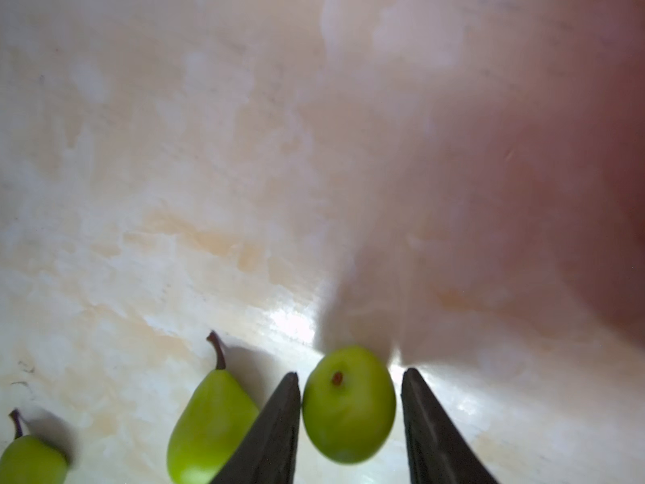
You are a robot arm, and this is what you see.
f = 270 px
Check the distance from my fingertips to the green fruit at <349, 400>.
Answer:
1.0cm
